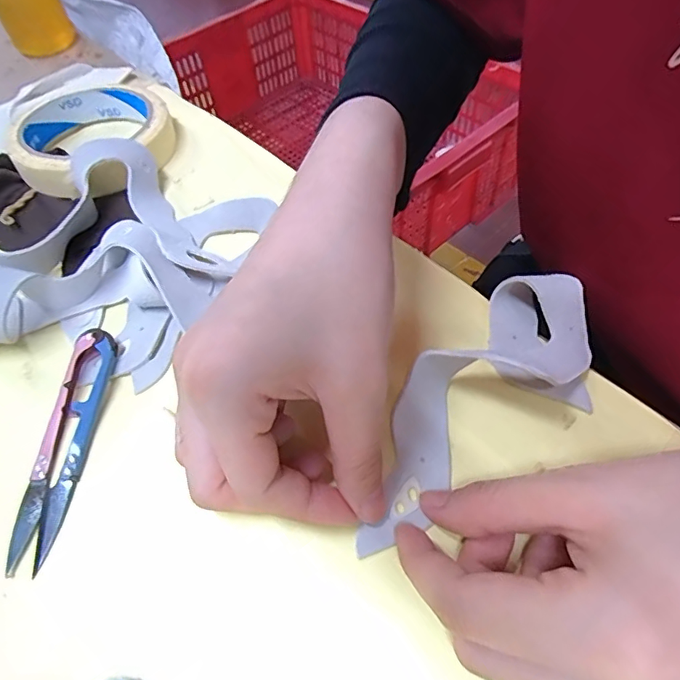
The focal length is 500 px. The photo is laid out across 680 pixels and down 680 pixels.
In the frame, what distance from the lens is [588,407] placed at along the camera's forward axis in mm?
209

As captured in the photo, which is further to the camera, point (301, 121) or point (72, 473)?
point (301, 121)

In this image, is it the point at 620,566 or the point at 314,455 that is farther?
the point at 314,455

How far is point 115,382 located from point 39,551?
0.074 metres

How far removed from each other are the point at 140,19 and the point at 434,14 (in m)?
0.584

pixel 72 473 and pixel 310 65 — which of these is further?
pixel 310 65

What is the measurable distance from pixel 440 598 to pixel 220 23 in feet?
3.447

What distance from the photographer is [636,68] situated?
0.207m

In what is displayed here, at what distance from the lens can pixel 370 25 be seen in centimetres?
28.2

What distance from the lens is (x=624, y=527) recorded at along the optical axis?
13.6 centimetres

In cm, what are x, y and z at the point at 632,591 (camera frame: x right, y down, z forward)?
(7.0, 6.0, 12.0)

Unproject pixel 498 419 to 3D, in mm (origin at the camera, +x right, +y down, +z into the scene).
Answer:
(67, 34, 211)

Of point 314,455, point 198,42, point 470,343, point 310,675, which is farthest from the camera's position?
point 198,42

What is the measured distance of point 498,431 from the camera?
20.8 centimetres

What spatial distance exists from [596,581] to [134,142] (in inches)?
12.19

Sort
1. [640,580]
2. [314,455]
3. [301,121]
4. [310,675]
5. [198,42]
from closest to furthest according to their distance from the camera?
[640,580]
[310,675]
[314,455]
[198,42]
[301,121]

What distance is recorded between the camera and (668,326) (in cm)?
24.4

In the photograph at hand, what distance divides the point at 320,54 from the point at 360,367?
3.507 feet

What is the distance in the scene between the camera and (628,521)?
5.40 inches

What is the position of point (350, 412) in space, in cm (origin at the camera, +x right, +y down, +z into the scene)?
(0.4, 2.4, 16.7)

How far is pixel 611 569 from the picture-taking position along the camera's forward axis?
0.126 m

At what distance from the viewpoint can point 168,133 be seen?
319mm

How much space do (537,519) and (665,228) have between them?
0.518ft
